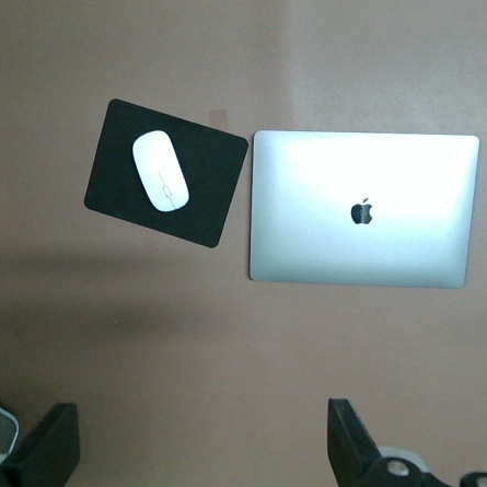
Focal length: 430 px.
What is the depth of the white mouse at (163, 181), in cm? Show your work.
Physical span ≈ 10.9 cm
Endpoints: (146, 134), (173, 209)
Apparent span = √((173 − 146)² + (209 − 134)²) = 80 px
Depth = focal length × physical span / apparent span = 430 × 10.9 / 80 = 58.6 cm
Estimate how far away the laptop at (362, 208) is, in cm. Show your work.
Physical span ≈ 30.2 cm
Endpoints: (252, 205), (472, 212)
Apparent span = √((472 − 252)² + (212 − 205)²) = 220 px
Depth = focal length × physical span / apparent span = 430 × 30.2 / 220 = 59.0 cm
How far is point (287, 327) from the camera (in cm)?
62.4
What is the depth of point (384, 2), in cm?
55.0
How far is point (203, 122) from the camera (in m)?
0.589
